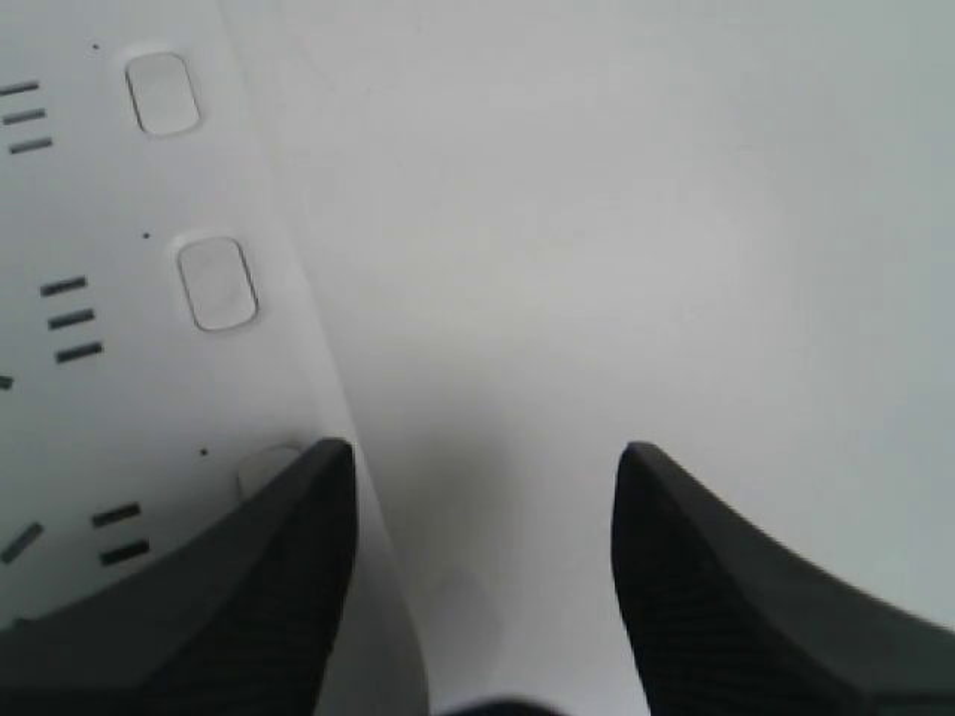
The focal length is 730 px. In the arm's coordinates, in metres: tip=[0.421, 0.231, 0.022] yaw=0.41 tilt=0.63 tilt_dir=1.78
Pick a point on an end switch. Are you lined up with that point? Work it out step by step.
End switch: at (261, 466)
Spot straight below the gripper: (451, 529)
Gap right in the picture ≈ -0.038 m
Gap up in the picture ≈ 0.010 m
Picture right, in the arm's axes = (cos(yaw), sin(yaw)) = (cos(0.41), sin(0.41)) = (0.917, 0.399)
Picture up, in the arm's axes = (-sin(yaw), cos(yaw)) = (-0.399, 0.917)
Move = gap right * picture right + gap up * picture up = -0.038 * (0.917, 0.399) + 0.010 * (-0.399, 0.917) = (-0.039, -0.006) m
Target = tip + move = (0.421, 0.231) + (-0.039, -0.006) = (0.382, 0.225) m
Distance to move = sqrt((-0.039)^2 + (-0.006)^2) = 0.039 m
Lined up (within 0.02 m)? 0.039 >= 0.02, so no
